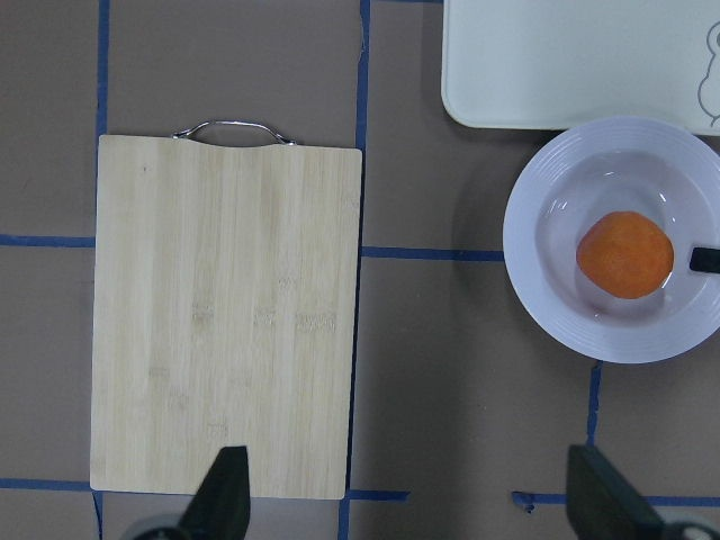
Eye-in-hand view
The plate @ (646, 165) is located 17.1 inches from the end effector's fingertips.
Right now, the orange @ (626, 255) is 14.5 inches from the gripper tips.
